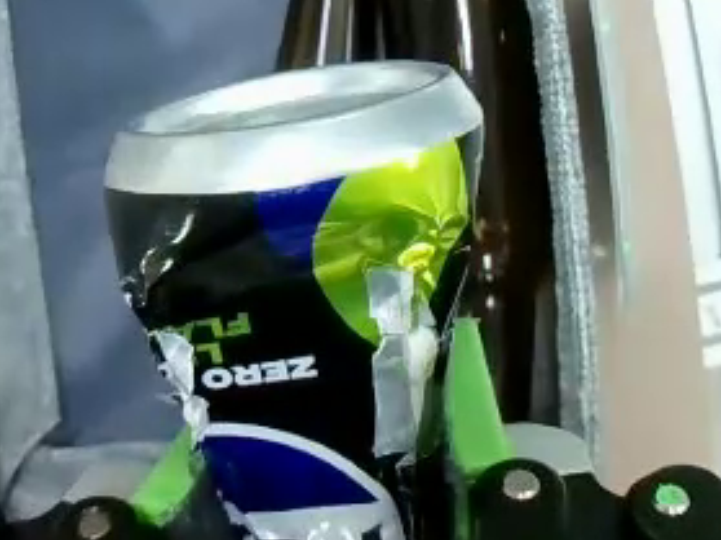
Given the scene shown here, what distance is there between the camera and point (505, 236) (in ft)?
0.985

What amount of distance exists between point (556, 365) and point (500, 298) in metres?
0.030

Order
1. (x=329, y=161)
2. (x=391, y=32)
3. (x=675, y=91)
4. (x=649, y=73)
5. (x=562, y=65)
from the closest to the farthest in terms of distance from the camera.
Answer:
(x=329, y=161), (x=562, y=65), (x=391, y=32), (x=649, y=73), (x=675, y=91)

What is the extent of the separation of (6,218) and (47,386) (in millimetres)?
67

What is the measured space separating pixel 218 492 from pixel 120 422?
240 millimetres

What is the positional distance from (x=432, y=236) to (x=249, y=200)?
0.077ft

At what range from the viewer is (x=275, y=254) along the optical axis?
0.112m

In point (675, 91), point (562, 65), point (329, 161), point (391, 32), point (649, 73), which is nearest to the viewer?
point (329, 161)

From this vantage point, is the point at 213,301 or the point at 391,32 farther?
the point at 391,32

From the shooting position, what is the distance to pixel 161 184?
0.368 ft

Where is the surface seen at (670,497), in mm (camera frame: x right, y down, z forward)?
(37, 28, 107)

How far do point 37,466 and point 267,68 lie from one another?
178 mm

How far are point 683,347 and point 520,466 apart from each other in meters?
0.270

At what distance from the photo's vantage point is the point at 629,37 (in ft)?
1.105

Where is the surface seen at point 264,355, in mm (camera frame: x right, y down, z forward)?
(-12, 11, 118)

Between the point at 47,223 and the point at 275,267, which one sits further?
the point at 47,223

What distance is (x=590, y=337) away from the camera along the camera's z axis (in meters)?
0.278

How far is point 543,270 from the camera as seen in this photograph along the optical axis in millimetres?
303

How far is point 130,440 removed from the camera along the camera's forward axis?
0.354m

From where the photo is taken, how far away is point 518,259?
302 millimetres

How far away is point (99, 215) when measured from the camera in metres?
0.343

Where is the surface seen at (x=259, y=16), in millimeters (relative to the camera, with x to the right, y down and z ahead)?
(-37, -93, 335)

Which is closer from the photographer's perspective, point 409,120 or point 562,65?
point 409,120
